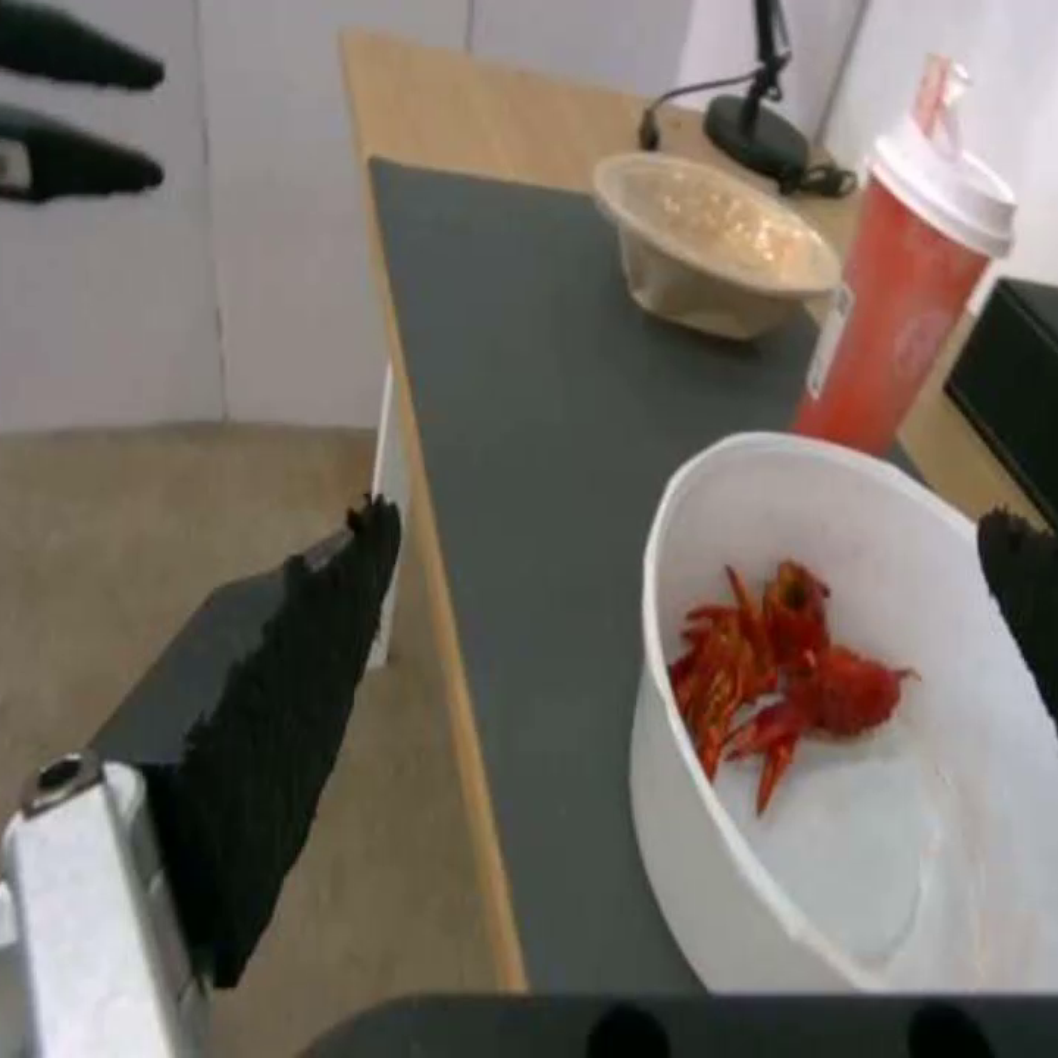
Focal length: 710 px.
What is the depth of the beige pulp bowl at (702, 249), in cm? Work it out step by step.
True span ≈ 16.8 cm
Edges: (596, 200), (807, 298)
Span in the image = √((807 − 596)² + (298 − 200)²) = 233 px
Distance from the camera = focal length × true span / span in the image = 710 × 16.8 / 233 = 51.2 cm
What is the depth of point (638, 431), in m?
0.491
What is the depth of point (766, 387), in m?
0.572
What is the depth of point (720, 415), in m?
0.532
